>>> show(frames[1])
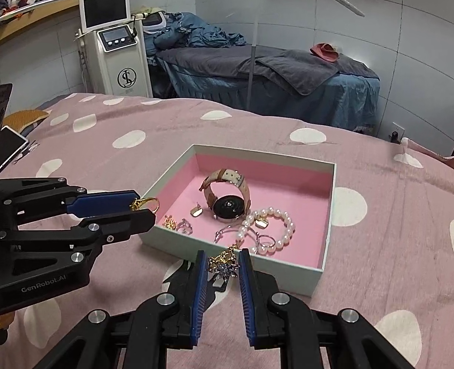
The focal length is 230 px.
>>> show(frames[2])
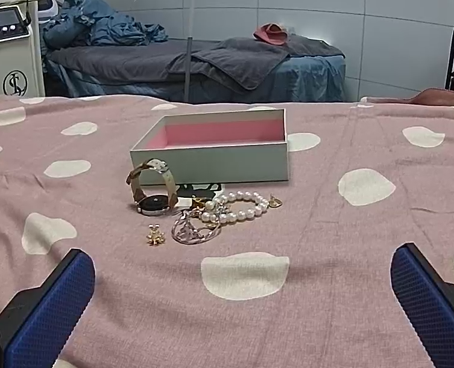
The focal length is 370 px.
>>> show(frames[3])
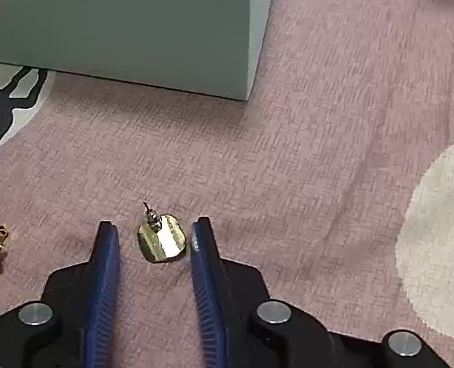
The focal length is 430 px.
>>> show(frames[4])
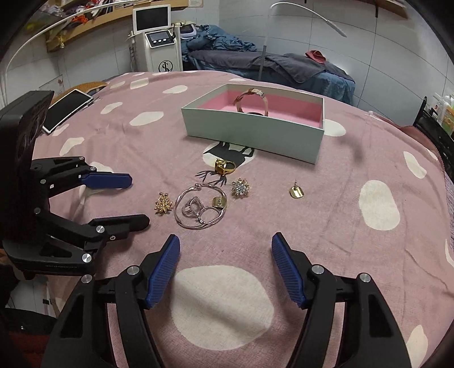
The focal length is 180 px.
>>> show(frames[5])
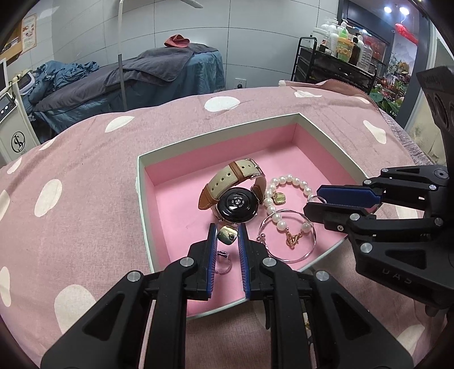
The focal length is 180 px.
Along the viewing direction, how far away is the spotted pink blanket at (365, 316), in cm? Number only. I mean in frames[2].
22.9
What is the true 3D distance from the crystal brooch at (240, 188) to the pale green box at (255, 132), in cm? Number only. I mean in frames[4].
8.2
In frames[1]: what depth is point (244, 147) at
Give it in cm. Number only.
37.5
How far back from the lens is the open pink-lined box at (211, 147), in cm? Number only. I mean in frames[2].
43.7
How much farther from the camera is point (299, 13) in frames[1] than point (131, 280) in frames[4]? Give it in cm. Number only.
112.0
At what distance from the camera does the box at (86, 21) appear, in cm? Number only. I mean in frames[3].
13.0
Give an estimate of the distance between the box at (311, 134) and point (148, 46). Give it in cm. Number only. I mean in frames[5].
150.0
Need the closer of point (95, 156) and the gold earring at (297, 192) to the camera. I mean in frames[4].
gold earring at (297, 192)
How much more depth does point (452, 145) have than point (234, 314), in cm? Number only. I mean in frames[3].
5.1
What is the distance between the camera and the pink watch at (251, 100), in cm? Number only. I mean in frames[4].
31.4
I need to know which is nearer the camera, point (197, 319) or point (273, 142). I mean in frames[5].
point (197, 319)
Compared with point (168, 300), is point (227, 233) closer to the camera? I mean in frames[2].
no
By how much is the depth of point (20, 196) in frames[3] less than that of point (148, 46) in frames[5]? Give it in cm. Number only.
84.1
